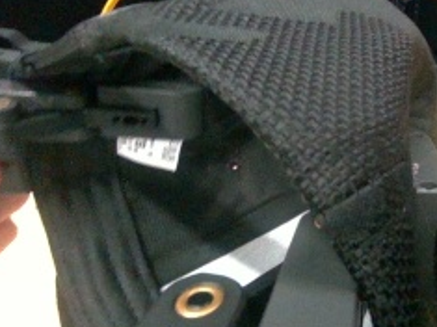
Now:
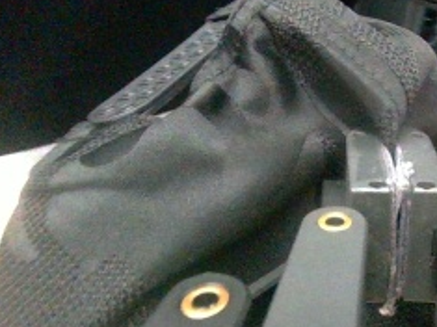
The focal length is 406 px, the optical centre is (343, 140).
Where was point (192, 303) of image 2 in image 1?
on the gripper
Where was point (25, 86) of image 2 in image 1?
out of view
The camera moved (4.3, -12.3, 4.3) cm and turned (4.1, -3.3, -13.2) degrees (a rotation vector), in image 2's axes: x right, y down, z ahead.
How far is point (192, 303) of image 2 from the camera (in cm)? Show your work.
Same point in image 1: it moves with the camera, so can't triangulate
Depth ≈ 6.0 cm
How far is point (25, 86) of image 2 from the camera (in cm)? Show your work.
Same point in image 1: out of view, so can't triangulate
Depth ≈ 102.1 cm
